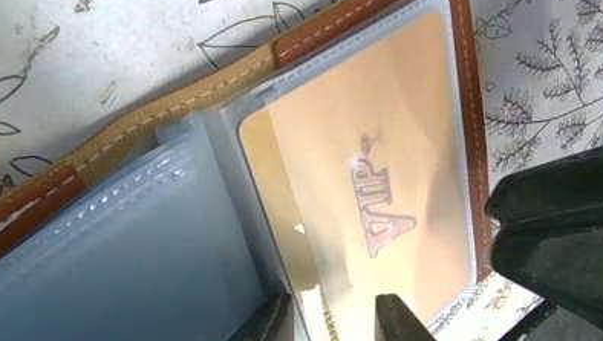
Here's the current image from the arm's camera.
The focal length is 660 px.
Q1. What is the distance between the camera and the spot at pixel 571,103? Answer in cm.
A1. Approximately 21.5 cm

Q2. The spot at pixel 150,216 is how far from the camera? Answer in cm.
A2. Approximately 11.4 cm

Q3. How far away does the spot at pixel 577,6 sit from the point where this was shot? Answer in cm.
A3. Approximately 19.9 cm

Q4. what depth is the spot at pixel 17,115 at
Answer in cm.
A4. Approximately 10.6 cm

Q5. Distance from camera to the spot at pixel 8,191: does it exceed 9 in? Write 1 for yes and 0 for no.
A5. 0

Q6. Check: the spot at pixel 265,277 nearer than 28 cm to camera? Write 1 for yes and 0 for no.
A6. 1

